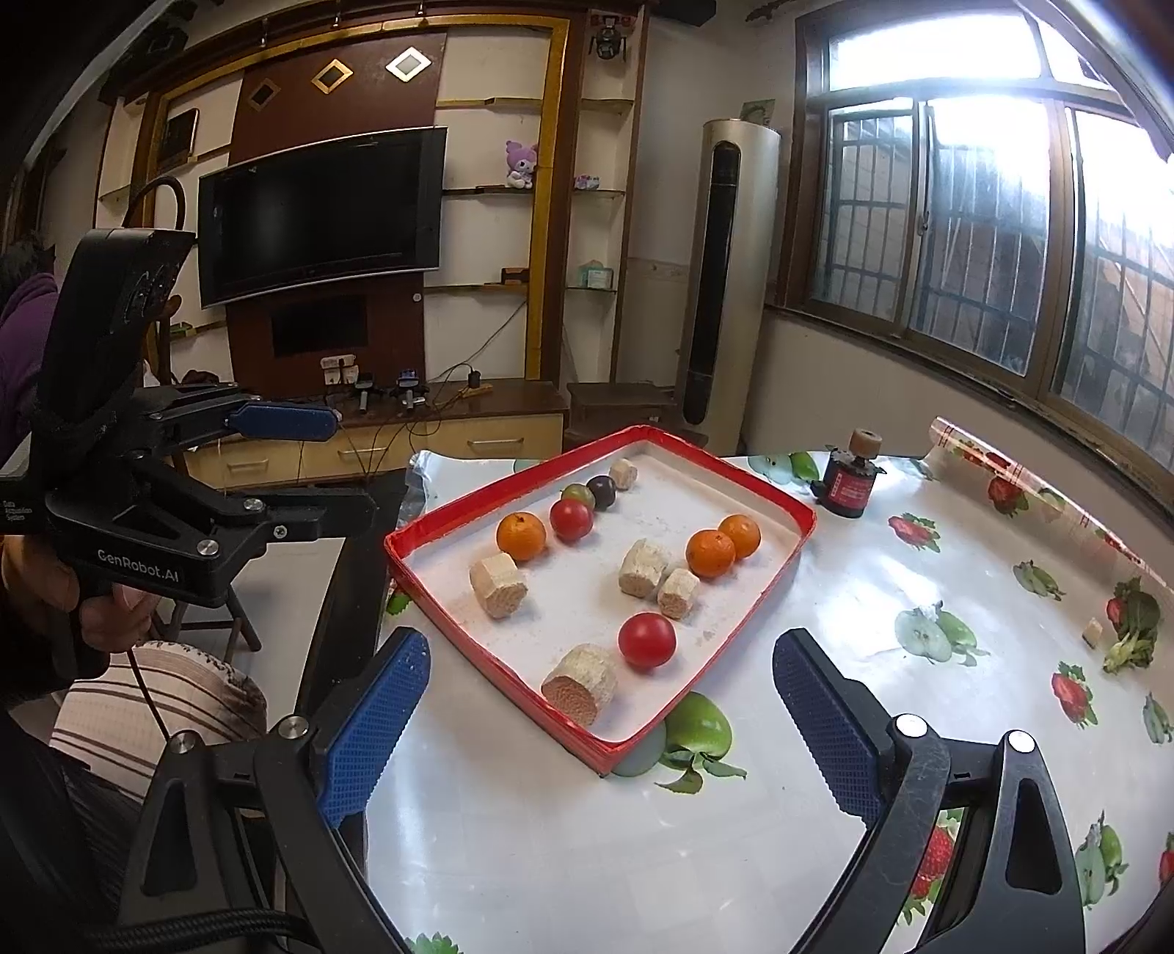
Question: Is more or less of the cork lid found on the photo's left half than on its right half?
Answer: less

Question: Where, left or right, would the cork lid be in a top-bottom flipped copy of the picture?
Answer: right

